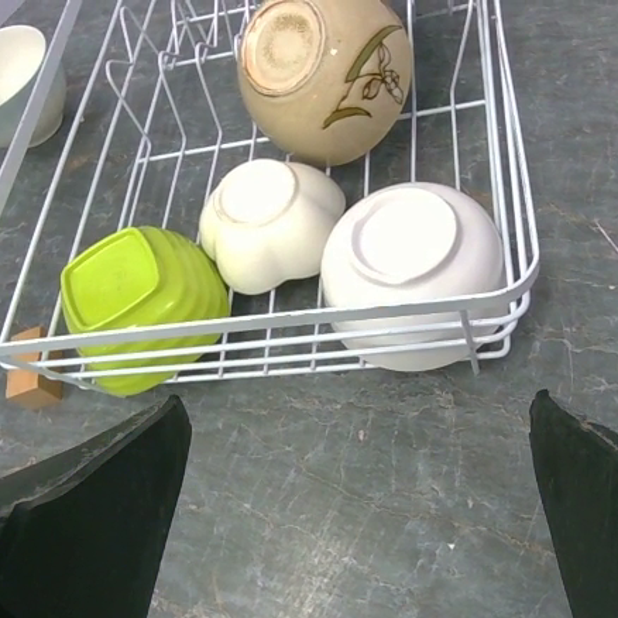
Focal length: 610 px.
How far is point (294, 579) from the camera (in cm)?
32.6
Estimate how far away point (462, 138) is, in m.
0.44
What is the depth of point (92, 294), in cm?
36.3
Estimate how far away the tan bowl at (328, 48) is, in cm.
38.4
